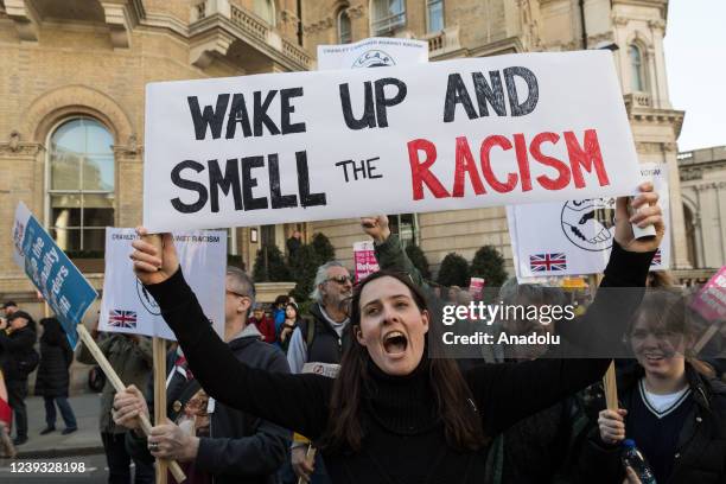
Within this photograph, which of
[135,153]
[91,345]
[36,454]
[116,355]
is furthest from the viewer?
[135,153]

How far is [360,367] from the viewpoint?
2.01 meters

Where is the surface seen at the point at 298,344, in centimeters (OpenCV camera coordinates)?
(-51, 81, 445)

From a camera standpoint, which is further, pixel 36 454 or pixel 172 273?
pixel 36 454

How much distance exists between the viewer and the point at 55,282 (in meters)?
3.23

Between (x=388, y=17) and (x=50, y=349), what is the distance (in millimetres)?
18922

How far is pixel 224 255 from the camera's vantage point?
318cm

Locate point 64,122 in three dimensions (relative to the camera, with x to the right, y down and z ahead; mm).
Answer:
(-8281, -3309, 15594)

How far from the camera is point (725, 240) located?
3803cm

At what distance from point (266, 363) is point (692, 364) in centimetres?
200

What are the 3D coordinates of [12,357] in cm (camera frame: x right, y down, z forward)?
(-513, 169, 823)

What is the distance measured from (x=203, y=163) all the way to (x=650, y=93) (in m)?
33.2

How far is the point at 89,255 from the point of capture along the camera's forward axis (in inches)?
568

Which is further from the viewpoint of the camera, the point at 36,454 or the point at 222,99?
the point at 36,454

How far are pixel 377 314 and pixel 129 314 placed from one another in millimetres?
2167

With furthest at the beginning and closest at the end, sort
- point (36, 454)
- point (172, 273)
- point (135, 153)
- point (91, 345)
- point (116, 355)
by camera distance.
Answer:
point (135, 153) → point (36, 454) → point (116, 355) → point (91, 345) → point (172, 273)

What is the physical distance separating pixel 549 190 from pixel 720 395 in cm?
111

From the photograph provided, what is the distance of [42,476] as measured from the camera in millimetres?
6430

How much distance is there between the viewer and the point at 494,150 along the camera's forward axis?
2.38m

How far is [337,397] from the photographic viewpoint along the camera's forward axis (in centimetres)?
195

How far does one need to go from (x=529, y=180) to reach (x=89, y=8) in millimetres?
15904

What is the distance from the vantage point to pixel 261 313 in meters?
10.1

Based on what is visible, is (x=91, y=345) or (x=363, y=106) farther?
(x=91, y=345)
